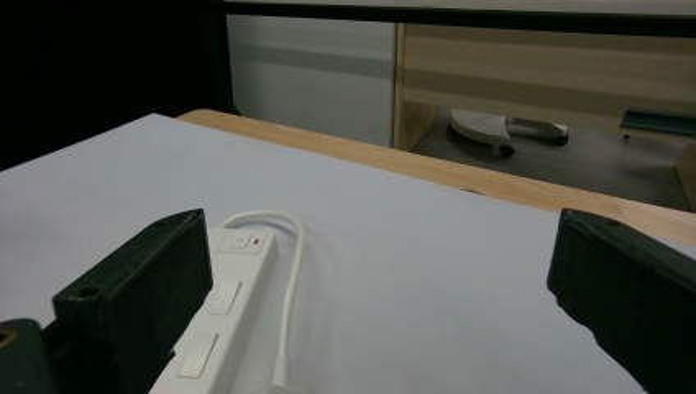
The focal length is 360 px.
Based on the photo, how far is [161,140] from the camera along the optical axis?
0.54 m

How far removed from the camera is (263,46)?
1.64 metres

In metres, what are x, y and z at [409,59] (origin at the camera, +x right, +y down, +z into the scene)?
(0.250, -0.550, 1.431)

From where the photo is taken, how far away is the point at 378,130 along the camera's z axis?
5.322 feet

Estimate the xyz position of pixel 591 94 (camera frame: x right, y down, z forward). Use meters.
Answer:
(0.821, -0.344, 1.189)

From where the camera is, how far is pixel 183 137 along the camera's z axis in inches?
21.50

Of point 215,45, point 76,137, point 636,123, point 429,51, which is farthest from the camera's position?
point 215,45

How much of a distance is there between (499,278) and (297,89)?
153.9 cm

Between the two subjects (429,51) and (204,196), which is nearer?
(204,196)

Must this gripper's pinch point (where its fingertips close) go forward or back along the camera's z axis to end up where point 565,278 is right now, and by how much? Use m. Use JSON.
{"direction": "back", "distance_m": 0.028}

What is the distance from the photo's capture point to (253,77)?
174.2 centimetres

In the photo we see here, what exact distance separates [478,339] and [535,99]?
128.1 centimetres

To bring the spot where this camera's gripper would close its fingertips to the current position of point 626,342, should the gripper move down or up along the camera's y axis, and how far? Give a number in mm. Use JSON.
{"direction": "down", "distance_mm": 22}

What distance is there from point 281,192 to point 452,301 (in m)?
0.22

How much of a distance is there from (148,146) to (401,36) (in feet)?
3.73

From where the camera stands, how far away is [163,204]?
39.5 centimetres

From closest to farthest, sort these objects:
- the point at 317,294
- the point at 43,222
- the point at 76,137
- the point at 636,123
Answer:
the point at 317,294 → the point at 43,222 → the point at 76,137 → the point at 636,123

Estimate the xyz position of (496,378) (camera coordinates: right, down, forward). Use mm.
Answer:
(93, 114, 222)

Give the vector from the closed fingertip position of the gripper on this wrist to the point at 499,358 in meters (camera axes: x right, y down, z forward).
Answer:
(0.091, 0.100, 0.121)

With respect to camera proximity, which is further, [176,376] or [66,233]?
[66,233]

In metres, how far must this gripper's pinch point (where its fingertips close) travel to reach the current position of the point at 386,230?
0.24

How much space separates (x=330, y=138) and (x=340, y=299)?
1.121 feet

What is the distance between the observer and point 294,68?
1.62 m

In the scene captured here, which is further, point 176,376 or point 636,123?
point 636,123

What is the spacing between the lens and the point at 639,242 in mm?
71

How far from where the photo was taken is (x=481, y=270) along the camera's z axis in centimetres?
30.1

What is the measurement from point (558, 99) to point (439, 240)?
119.2 cm
